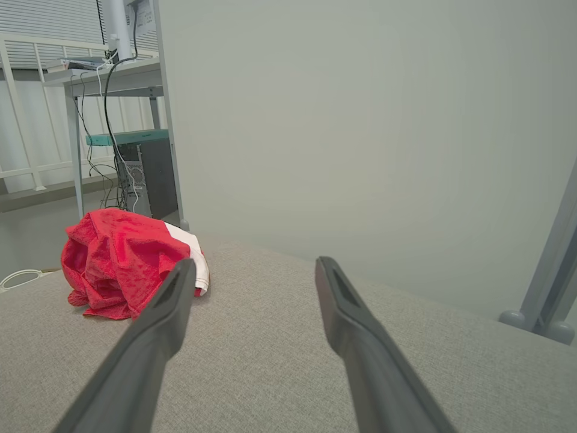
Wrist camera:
Operator: distance camera the spot at pixel (278,403)
I need it in centimetres. Roughly is fine.
Robot: approx. 22 centimeters
Operator: How far from the camera would you say the spot at pixel (366,415) is? I need it in centimetres. Roughly is fine.
Robot: approx. 6 centimeters
Operator: Is the spot at pixel (310,170) or is the spot at pixel (0,173) the farther one from the camera?
Robot: the spot at pixel (0,173)
Operator: Taking depth into account, what's the distance between the spot at pixel (0,173) and the spot at pixel (310,170)? I need it in centimetres. Roughly is fine.
Robot: approx. 203 centimeters
